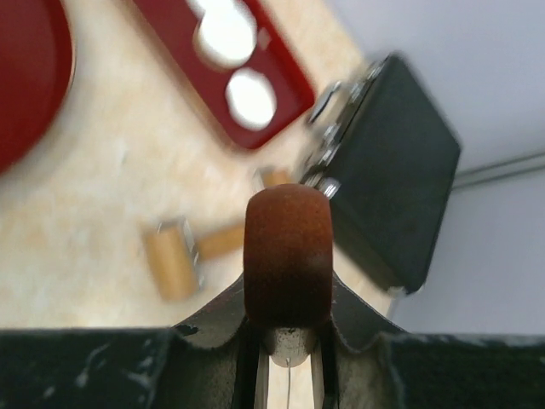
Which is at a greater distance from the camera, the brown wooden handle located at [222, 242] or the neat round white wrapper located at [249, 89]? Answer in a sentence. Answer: The farther one is the neat round white wrapper.
